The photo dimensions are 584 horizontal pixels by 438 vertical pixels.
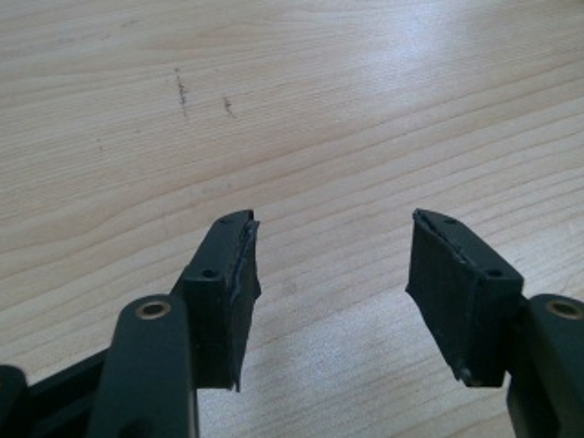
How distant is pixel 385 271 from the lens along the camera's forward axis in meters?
0.148

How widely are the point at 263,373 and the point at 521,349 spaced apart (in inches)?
3.31

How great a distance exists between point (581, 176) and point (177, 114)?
185mm

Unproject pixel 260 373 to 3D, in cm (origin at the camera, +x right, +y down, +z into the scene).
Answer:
(-1.1, 5.1, 13.1)

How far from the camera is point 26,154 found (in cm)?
18.9

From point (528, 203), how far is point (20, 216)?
0.701ft

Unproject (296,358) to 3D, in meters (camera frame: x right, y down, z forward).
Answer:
(0.002, 0.047, 0.133)

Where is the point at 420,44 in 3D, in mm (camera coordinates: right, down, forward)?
(71, -96, 216)

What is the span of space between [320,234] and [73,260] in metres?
0.099

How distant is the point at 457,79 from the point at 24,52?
0.244m

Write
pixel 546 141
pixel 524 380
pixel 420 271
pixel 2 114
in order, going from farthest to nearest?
pixel 2 114 > pixel 546 141 > pixel 420 271 > pixel 524 380

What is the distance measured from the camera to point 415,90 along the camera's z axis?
19.8 cm

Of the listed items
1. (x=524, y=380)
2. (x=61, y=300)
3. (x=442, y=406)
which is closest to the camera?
(x=524, y=380)

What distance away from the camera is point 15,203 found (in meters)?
0.174

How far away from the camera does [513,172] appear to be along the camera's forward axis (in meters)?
0.168

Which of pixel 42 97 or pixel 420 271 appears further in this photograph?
pixel 42 97

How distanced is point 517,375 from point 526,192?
11.5cm

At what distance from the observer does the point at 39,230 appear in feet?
0.544

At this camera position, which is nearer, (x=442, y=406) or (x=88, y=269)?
(x=442, y=406)

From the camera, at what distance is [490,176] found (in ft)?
0.552

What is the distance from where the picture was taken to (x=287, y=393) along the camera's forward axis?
128mm

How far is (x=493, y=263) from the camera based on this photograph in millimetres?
75

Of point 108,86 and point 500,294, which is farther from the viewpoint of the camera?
point 108,86
